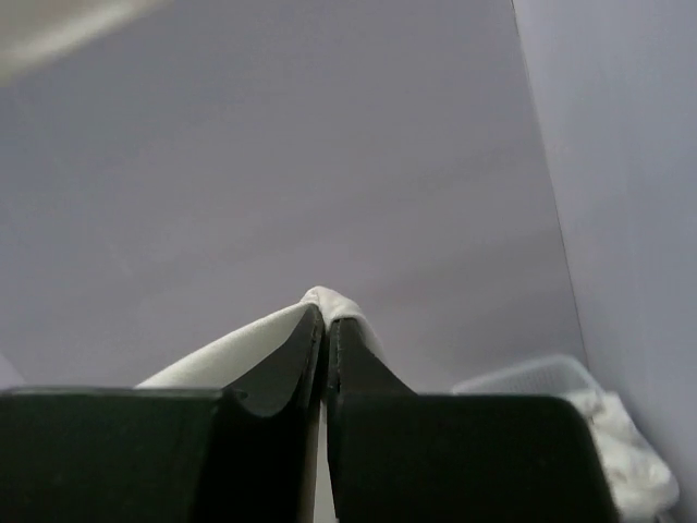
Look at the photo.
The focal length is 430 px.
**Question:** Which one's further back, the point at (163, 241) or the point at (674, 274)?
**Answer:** The point at (163, 241).

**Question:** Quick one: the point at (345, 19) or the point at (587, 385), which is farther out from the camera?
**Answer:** The point at (587, 385).

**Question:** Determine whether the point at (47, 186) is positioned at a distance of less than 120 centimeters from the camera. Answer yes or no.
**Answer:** Yes.

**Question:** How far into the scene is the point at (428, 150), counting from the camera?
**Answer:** 73.2 centimeters.

